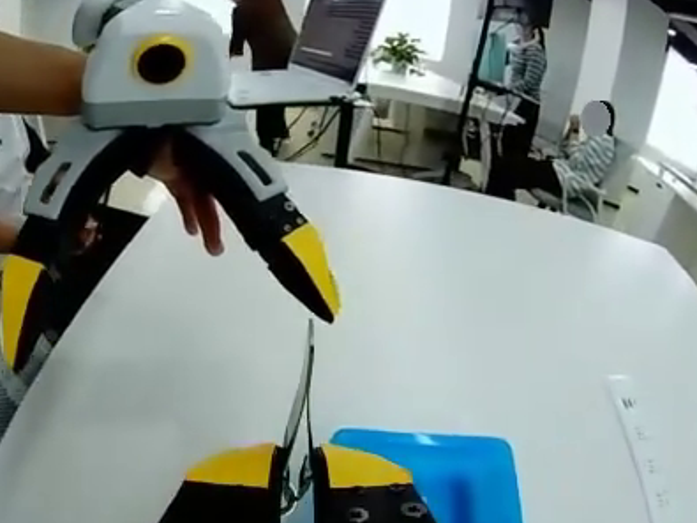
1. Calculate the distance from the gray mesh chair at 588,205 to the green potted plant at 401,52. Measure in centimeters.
184.1 cm
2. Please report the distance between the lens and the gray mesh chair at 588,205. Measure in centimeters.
165.4 cm
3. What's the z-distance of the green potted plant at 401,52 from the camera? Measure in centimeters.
251.2 cm
